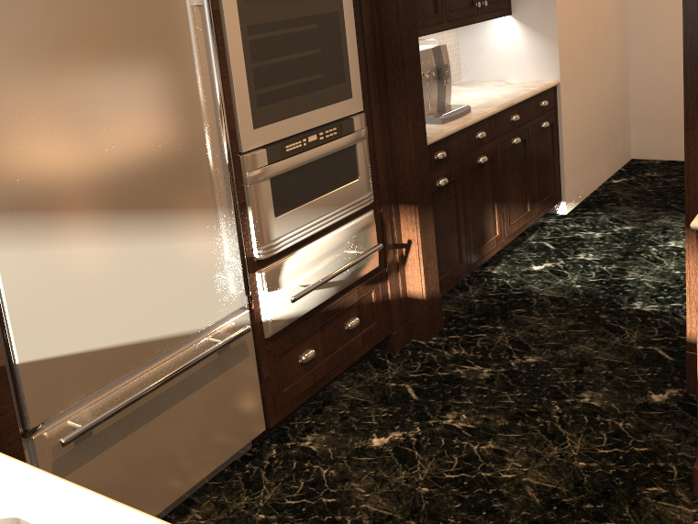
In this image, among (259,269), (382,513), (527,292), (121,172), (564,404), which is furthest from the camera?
(527,292)

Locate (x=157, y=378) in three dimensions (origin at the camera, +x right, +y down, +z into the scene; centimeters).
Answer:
(-60, 36, 261)

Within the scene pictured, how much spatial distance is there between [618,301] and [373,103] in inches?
64.1

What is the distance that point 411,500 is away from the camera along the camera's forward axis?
2.79 metres

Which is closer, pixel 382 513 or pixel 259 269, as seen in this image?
pixel 382 513

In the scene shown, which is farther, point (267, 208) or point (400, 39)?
point (400, 39)

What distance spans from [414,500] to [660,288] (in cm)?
201

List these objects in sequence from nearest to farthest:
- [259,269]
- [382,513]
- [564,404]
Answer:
[382,513] → [259,269] → [564,404]

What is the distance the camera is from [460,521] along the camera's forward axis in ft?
8.74

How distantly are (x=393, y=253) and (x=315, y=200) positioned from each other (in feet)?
2.22

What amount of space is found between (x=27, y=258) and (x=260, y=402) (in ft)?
3.75

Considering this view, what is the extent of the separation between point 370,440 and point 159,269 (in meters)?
1.10

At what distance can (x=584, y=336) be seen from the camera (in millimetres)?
3728

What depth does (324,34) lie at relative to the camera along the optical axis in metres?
3.07

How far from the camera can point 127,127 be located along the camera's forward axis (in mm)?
2374

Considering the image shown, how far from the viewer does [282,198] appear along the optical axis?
9.72 feet

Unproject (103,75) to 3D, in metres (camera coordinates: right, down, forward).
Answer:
(-0.70, -0.53, 2.28)

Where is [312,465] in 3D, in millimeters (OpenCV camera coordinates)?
(-130, 722, 3036)

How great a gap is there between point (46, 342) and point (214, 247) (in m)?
0.66

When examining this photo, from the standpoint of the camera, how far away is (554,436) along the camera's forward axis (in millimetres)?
3031

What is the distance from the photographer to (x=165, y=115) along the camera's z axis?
8.16 ft

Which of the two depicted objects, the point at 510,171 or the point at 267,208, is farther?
the point at 510,171

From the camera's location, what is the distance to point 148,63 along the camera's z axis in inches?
94.5
